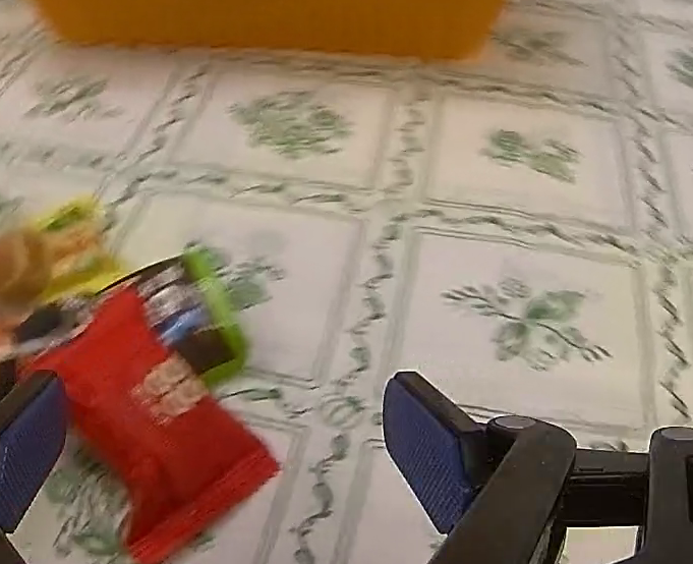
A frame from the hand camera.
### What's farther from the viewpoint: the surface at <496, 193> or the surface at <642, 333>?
the surface at <496, 193>

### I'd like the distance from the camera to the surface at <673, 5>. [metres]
0.395 metres

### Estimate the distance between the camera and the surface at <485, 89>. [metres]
0.331 metres

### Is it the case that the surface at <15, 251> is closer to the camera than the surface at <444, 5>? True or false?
true

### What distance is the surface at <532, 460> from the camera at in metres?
0.090 metres

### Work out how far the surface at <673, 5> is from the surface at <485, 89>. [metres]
0.162 metres

